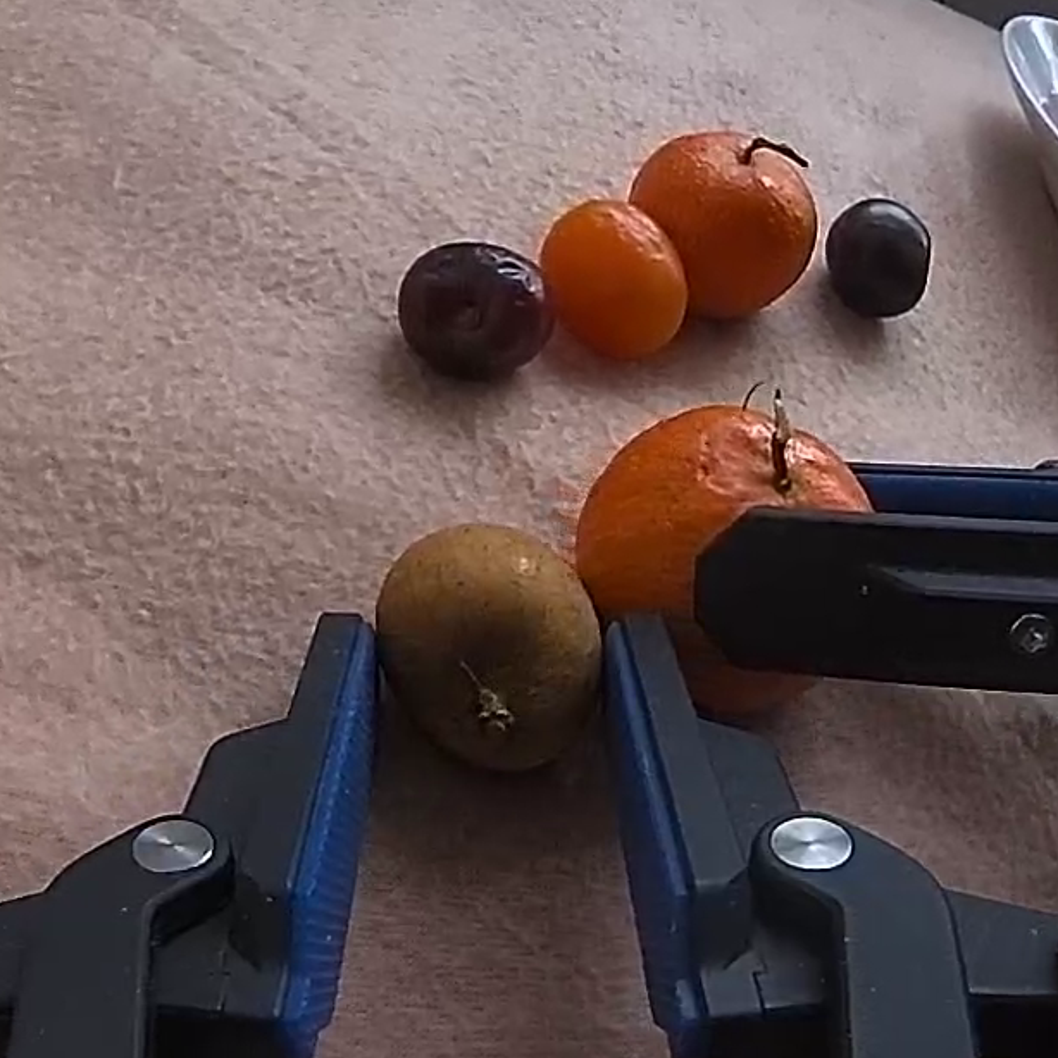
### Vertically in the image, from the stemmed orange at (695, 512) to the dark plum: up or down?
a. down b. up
b

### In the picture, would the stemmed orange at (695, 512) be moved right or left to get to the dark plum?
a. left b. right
a

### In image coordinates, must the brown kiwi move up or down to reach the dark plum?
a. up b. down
a

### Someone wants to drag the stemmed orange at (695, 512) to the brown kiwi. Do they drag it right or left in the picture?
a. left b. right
a

